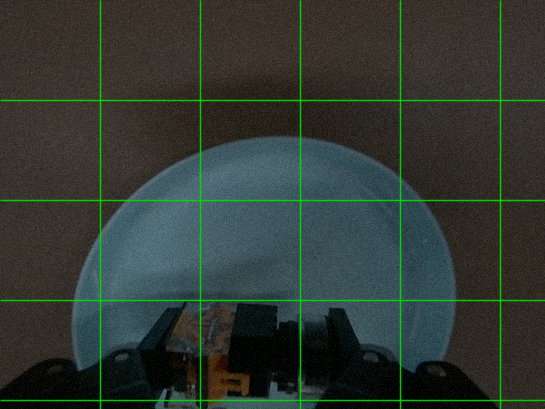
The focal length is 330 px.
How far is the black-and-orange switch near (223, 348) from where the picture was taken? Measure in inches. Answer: 4.8
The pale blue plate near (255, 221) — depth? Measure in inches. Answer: 6.3
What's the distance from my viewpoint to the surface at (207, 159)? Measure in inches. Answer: 5.5
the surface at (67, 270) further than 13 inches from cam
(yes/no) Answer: No.
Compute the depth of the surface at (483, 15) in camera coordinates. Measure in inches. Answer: 6.3
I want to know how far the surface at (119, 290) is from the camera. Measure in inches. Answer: 6.1
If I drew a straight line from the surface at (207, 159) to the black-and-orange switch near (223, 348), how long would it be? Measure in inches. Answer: 3.0
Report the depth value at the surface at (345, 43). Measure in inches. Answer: 6.0
